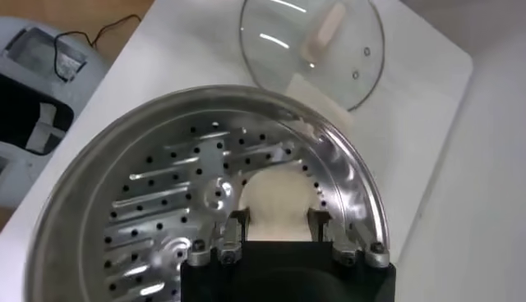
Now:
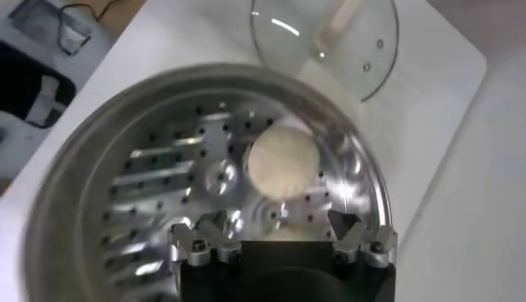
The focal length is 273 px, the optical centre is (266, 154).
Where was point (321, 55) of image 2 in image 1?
[311, 65]
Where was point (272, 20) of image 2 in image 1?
[260, 34]
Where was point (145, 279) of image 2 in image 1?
[149, 301]
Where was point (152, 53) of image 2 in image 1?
[145, 76]
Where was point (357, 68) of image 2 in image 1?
[346, 76]
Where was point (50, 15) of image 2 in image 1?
[45, 44]
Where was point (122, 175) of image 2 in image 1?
[121, 198]
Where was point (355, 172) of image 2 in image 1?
[349, 181]
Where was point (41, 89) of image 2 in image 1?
[39, 116]
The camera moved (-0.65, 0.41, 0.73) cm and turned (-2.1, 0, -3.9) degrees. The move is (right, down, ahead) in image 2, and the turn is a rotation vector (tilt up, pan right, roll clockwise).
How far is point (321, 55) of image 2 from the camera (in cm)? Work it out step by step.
Same point in image 1: (311, 65)
Lens distortion: small
Without the rotation = (311, 65) rotated by (2.1, 0, 3.9) degrees = (318, 57)
Parallax in x = 318 - 321 = -3 px, too small to triangulate
Depth ~ 48.4 cm
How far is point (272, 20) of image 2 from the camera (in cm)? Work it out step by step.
Same point in image 1: (260, 34)
Lens distortion: small
Without the rotation = (260, 34) rotated by (2.1, 0, 3.9) degrees = (269, 22)
Parallax in x = 269 - 272 = -3 px, too small to triangulate
Depth ~ 46.8 cm
